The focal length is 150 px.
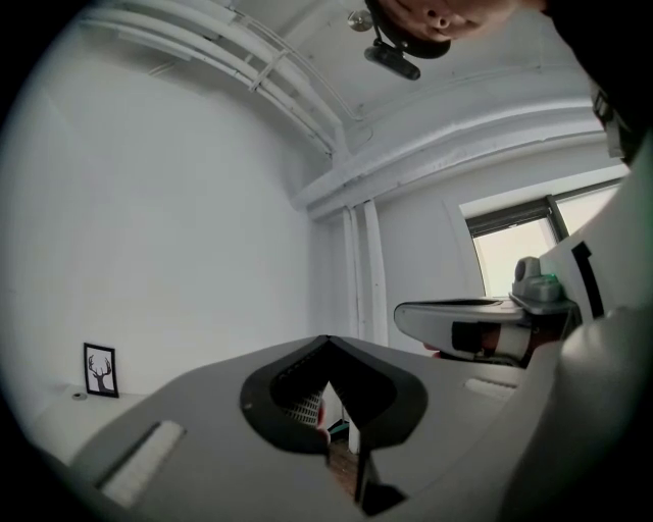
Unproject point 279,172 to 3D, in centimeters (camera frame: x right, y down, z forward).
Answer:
(-41.0, -77.6, 121.8)

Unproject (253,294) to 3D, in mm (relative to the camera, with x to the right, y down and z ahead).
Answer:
(-436, 202, 871)

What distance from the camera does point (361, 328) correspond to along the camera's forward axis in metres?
1.011

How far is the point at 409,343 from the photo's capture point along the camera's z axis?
3.140 ft

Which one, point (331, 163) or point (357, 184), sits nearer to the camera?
point (357, 184)

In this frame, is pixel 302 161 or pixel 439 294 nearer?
pixel 439 294

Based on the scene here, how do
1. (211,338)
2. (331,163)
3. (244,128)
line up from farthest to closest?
(331,163), (244,128), (211,338)

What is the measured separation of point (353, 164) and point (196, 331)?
1.308m

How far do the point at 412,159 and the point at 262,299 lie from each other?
1.360 m

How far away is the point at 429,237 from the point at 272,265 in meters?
1.182

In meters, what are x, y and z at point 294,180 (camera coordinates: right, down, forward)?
(-0.298, -0.763, 1.357)

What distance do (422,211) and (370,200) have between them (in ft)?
1.462

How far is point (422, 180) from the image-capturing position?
106.0 centimetres

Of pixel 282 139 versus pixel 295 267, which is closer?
pixel 295 267

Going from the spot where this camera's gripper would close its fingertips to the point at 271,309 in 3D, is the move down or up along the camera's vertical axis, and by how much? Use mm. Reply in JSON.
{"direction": "down", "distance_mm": 263}

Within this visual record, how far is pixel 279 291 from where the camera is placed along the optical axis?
1017mm

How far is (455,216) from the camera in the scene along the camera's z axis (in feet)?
3.139

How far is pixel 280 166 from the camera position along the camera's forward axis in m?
1.242

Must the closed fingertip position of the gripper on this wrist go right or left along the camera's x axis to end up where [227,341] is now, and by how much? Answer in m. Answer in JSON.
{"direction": "left", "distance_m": 0.534}

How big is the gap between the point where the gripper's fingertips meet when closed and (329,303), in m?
1.329

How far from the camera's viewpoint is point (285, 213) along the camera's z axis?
47.07 inches

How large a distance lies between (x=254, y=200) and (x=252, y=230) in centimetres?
24.0

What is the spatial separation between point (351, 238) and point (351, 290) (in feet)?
1.339

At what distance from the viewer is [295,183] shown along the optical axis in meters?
1.363

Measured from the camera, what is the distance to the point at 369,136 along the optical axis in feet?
4.488

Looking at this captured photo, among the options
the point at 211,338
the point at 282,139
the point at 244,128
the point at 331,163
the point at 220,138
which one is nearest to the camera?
the point at 211,338

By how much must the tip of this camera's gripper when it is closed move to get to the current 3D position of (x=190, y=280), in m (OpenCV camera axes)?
(-0.677, 0.046, 0.505)
